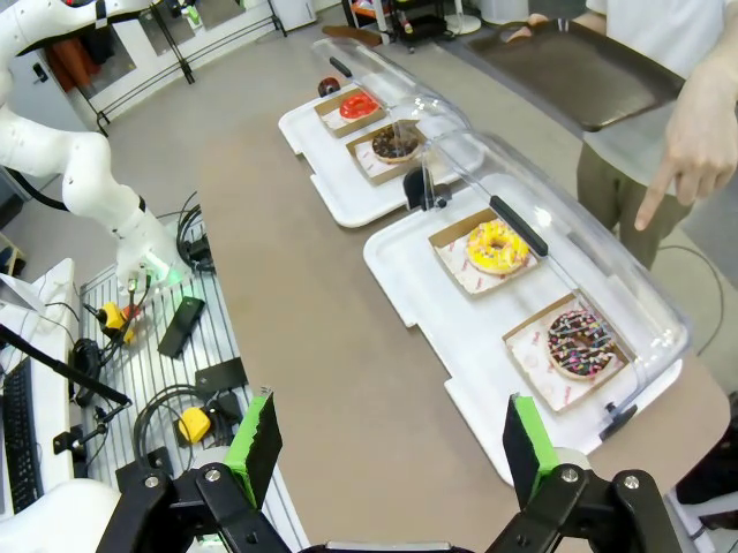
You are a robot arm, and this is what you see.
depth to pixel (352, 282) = 0.68 m.
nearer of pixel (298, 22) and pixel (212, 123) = Pixel (212, 123).
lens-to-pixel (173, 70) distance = 3.48 m.
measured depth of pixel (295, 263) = 0.73 m.
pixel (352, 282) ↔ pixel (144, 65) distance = 4.03 m.
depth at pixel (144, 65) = 3.28 m.
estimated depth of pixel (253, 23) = 3.42 m.
